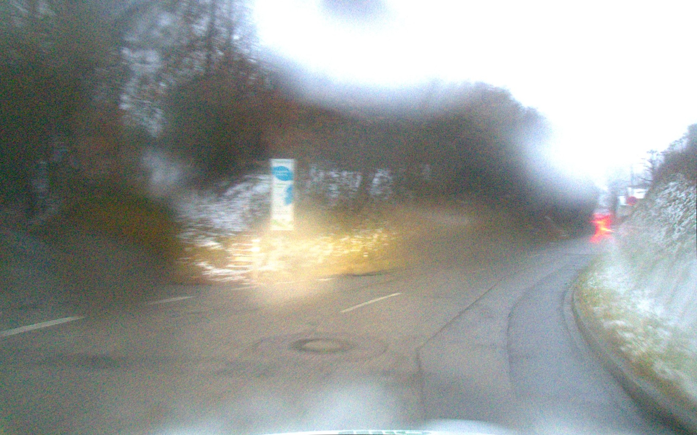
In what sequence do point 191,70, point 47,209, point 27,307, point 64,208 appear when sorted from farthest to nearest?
point 47,209 → point 64,208 → point 191,70 → point 27,307

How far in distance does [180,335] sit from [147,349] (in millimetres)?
774

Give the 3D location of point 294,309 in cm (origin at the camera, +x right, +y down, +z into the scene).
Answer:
(-99, 152, 974)

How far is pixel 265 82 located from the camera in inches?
1024

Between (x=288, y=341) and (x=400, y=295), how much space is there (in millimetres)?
4732

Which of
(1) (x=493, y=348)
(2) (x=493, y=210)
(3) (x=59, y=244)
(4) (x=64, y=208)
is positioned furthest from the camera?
(2) (x=493, y=210)

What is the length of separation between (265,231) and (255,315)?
8.44 m

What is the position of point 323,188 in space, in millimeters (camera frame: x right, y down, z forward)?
(-1051, -827, 20215)

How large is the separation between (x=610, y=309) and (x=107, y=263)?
49.2 feet

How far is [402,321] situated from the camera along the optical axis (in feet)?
29.0

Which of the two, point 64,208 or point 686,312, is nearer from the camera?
point 686,312

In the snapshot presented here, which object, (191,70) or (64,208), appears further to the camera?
(64,208)

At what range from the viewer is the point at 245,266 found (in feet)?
51.6

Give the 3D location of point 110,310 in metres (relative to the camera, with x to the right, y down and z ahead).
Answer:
(-3.90, 1.47, 9.38)

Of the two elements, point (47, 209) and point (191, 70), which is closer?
point (191, 70)

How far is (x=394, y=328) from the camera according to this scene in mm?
8232

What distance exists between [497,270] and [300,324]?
36.5 ft

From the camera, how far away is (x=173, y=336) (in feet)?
24.6

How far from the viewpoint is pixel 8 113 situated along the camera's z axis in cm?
1183

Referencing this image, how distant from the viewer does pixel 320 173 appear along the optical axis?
63.5 ft

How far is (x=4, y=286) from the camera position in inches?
457

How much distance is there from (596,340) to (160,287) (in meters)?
9.16

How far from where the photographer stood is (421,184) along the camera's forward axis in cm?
2816
